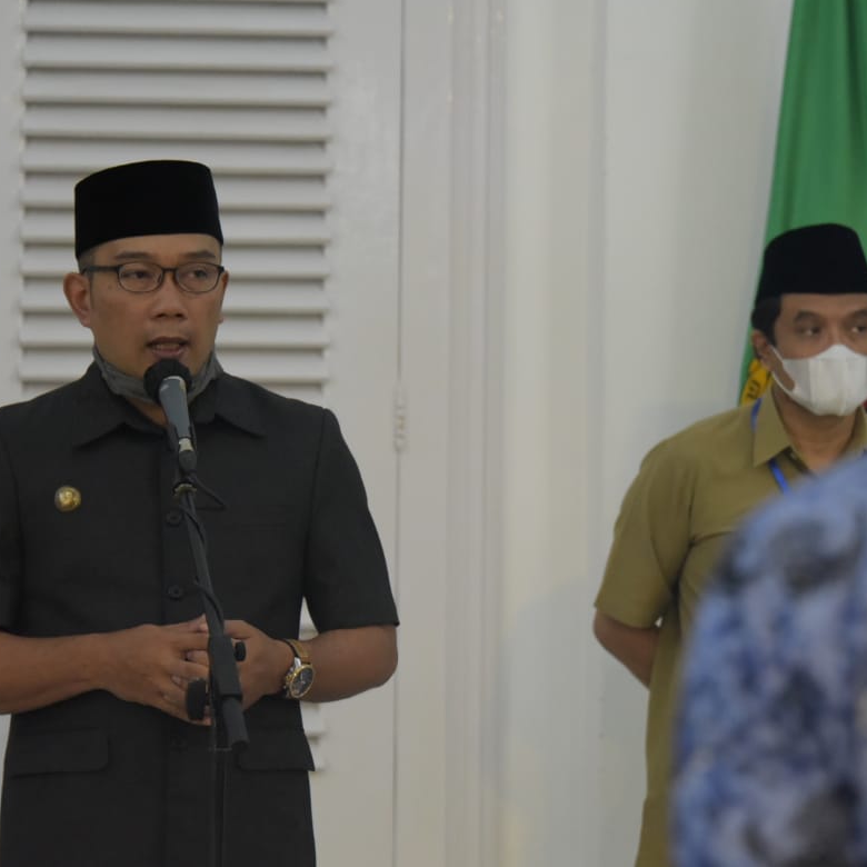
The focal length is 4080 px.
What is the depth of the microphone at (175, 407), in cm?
422.3
